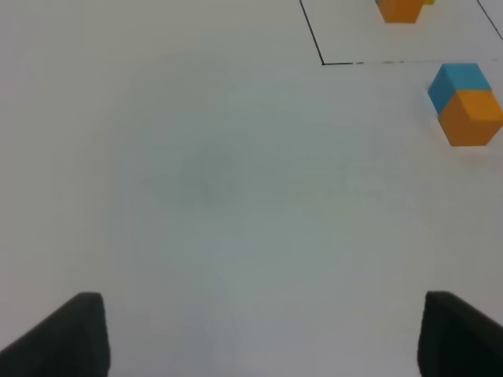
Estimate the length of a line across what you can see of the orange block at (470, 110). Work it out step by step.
Actual size ≈ 5.3 cm
Edge pixels: (470, 90), (470, 145)
Apparent size = 145 − 90 = 55 px
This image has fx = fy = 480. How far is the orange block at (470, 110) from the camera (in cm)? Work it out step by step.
Depth = focal length × actual size / apparent size = 480 × 5.3 / 55 = 46.3 cm
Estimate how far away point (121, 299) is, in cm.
35.0
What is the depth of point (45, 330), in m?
0.10
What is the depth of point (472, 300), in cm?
38.2
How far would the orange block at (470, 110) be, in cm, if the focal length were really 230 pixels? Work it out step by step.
Depth = focal length × actual size / apparent size = 230 × 5.3 / 55 = 22.2 cm
